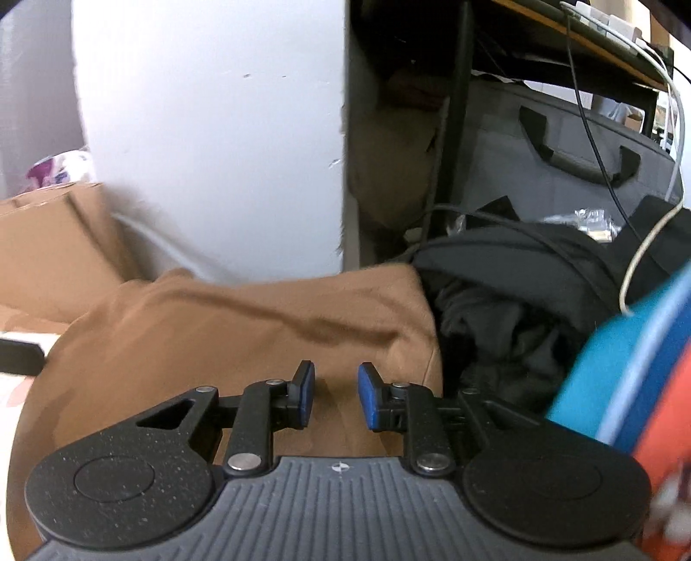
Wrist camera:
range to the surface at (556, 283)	147 millimeters
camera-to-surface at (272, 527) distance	39 millimeters
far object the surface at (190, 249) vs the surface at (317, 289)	the surface at (190, 249)
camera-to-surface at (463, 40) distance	236 millimeters
